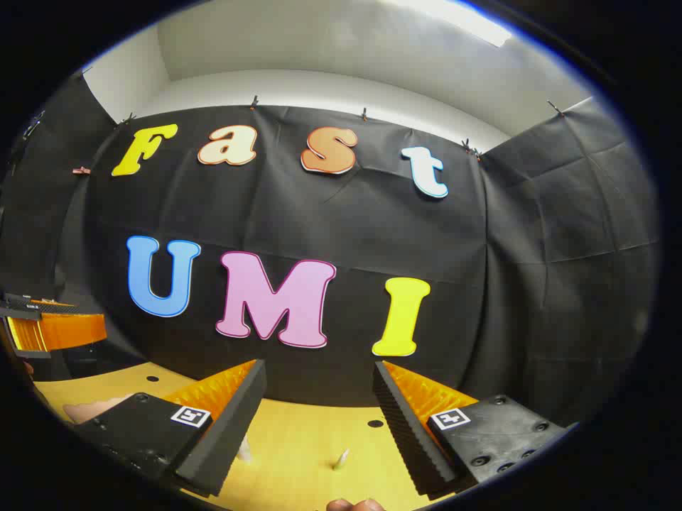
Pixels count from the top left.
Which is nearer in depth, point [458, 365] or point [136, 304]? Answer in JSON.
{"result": "point [136, 304]"}
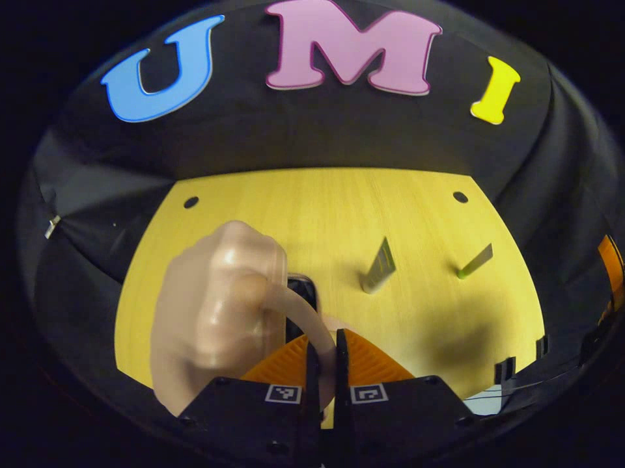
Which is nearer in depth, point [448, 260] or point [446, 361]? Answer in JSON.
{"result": "point [446, 361]"}
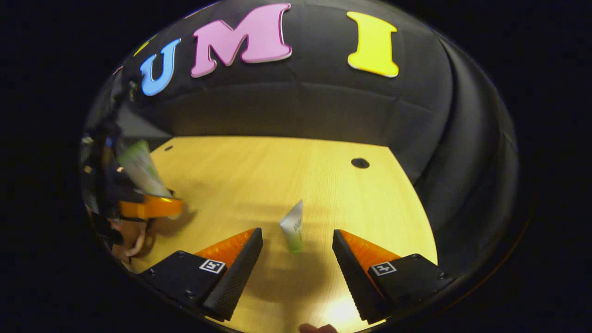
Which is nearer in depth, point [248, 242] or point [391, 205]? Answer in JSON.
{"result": "point [248, 242]"}
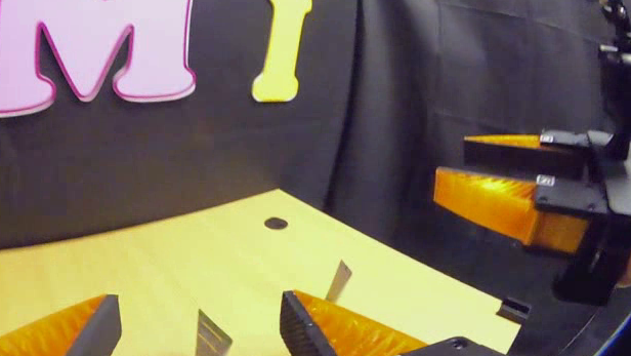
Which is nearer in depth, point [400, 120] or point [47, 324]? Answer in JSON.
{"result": "point [47, 324]"}
